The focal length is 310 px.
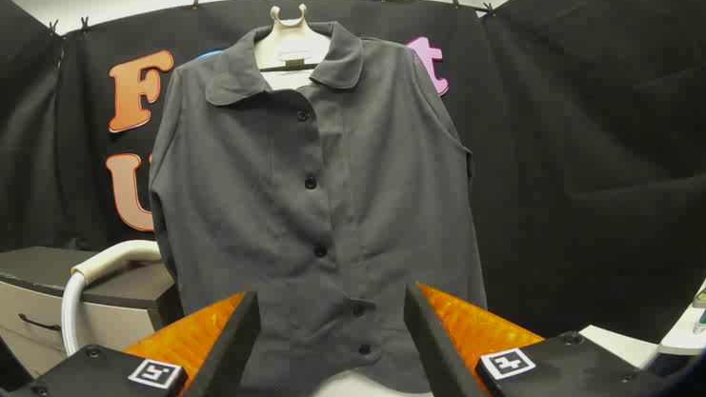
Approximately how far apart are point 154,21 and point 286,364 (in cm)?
144.2

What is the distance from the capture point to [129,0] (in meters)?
0.885

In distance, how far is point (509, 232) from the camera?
118.7cm

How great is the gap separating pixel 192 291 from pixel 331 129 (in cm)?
31.6

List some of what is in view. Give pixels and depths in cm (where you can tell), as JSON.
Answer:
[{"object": "grey shirt", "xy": [320, 211], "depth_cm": 40.0}, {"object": "low drawer cabinet", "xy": [13, 302]}]

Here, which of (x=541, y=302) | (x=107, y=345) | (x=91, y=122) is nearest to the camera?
(x=107, y=345)

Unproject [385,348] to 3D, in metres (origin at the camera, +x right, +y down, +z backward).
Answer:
(0.049, 0.244, -0.391)

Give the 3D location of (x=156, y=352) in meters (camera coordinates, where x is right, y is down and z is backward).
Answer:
(-0.066, 0.065, -0.080)

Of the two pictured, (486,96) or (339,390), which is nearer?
(339,390)

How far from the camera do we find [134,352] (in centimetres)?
7.5

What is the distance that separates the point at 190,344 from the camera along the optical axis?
9.0 centimetres

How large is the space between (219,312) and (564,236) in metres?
1.284

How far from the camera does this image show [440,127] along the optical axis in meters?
0.430

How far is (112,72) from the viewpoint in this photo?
880 millimetres

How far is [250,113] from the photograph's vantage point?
0.405 meters

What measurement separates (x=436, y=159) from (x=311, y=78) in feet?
0.748

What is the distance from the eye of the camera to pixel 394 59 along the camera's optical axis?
0.462 metres

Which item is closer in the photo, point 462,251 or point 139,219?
point 462,251
